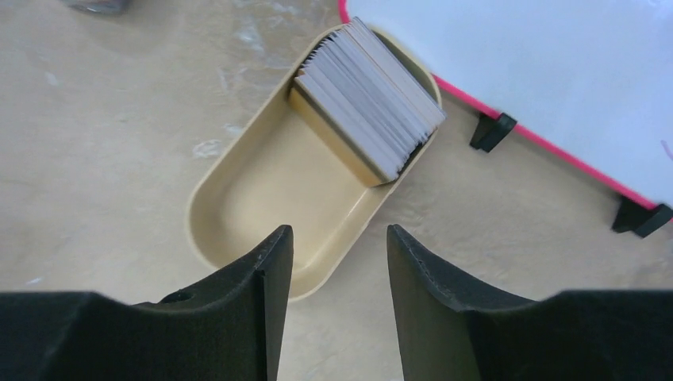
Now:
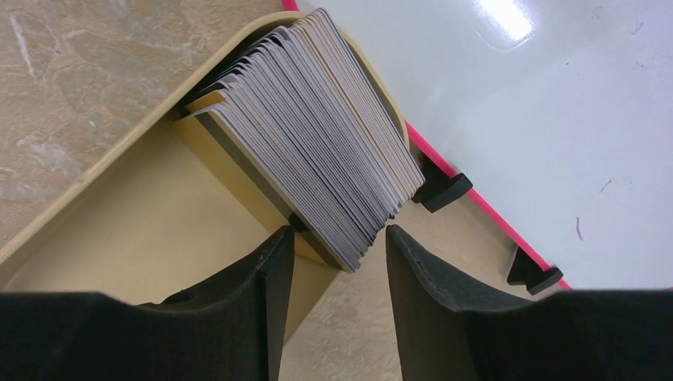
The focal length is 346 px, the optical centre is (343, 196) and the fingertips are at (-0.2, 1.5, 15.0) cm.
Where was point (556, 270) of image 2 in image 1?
[662, 206]
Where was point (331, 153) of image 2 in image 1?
[369, 99]
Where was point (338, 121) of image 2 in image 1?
[371, 78]
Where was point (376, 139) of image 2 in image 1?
[400, 87]
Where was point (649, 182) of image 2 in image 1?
out of view
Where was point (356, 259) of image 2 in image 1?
[396, 175]
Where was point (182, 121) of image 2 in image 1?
[290, 95]
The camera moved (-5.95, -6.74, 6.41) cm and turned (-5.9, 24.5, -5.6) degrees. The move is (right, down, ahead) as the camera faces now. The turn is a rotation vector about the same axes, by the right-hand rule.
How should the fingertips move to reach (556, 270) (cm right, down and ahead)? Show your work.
Match in image 1: (662, 206)
Lens distortion: small
Corrected for the turn = (662, 206) rotated by (5.9, -24.5, 5.6) degrees = (456, 189)
Parallax in x = 456 - 556 = -100 px
Pixels from centre = 456 - 343 = 113 px
Depth = (focal length * move right - pixels from centre * move ahead) / parallax = (346 * (-5.95) - 113 * 6.41) / (-100) = (-2058.7 - 724.33) / (-100) = -2783.03 / (-100) = 27.8 cm
Right of the camera ~ 17.4 cm
Down from the camera ~ 6.0 cm
Offset = (right, down, depth) - fingertips = (17.4, 6.0, 27.8) - (-0.2, 1.5, 15.0) = (17.6, 4.5, 12.8) cm
Between the fingers? no
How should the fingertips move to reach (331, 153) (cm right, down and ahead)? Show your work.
Match in image 1: (369, 99)
Lens distortion: small
Corrected for the turn = (369, 99) rotated by (5.9, -24.5, 5.6) degrees = (227, 48)
Parallax in y = 48 - 153 = -105 px
Pixels from centre = 48 - 196 = -148 px
Depth = (focal length * move down - pixels from centre * move ahead) / parallax = (346 * (-6.74) - (-148) * 6.41) / (-105) = (-2332.04 - (-948.68)) / (-105) = -1383.36 / (-105) = 13.2 cm
Right of the camera = (x - centre x) * depth / focal length = (331 - 343) * 13.2 / 346 = -0.5 cm
Down from the camera = (y - centre y) * depth / focal length = (153 - 196) * 13.2 / 346 = -1.6 cm
Offset = (right, down, depth) - fingertips = (-0.5, -1.6, 13.2) - (-0.2, 1.5, 15.0) = (-0.3, -3.1, -1.8) cm
Between the fingers? no
